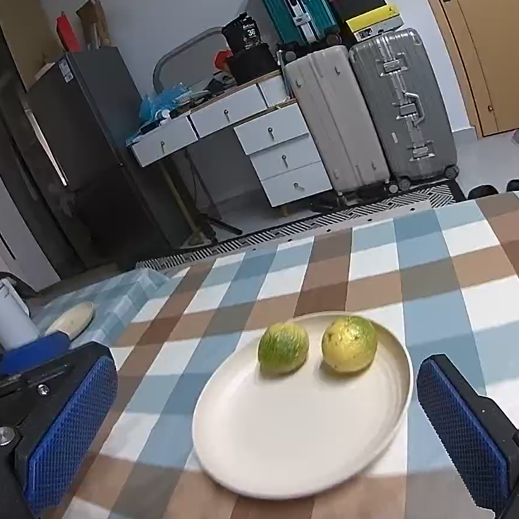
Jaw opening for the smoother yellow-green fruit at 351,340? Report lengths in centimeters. It's about 4.8cm across.
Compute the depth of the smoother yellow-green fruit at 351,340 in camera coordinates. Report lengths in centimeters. About 29.1cm.
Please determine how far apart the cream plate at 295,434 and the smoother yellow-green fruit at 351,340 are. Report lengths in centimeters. Roughly 9.3cm in a straight line.
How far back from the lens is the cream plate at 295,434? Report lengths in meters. It's about 0.283m away.
